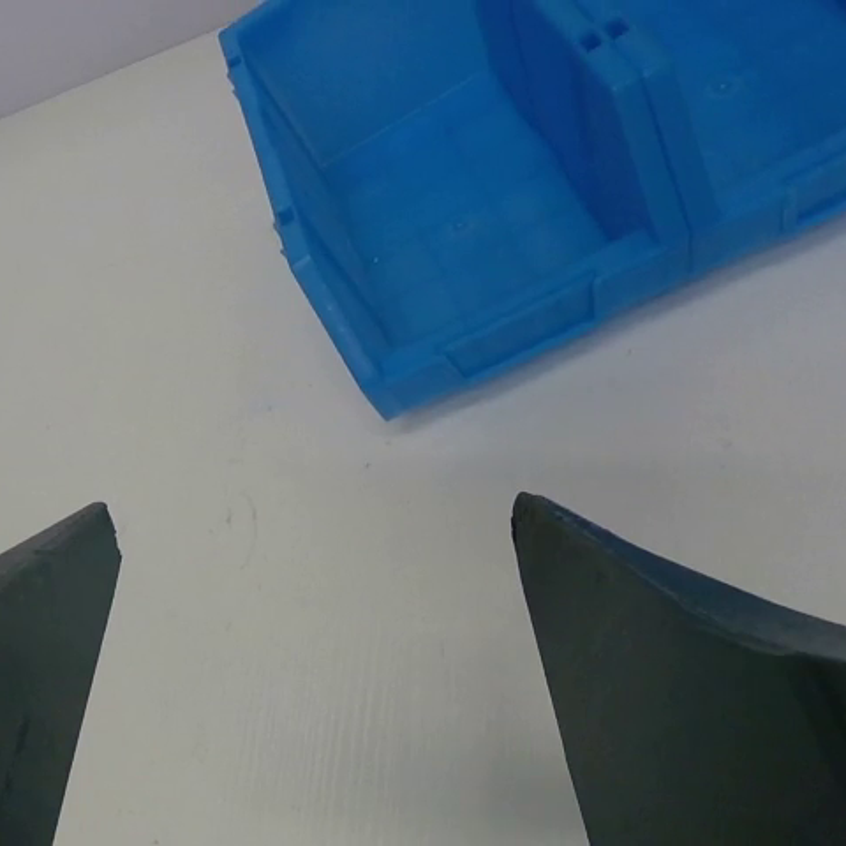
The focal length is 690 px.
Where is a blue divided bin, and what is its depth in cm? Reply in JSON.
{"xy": [497, 171], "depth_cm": 40.2}
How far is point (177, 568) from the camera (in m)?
0.389
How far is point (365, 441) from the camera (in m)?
0.369
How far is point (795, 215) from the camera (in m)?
0.285
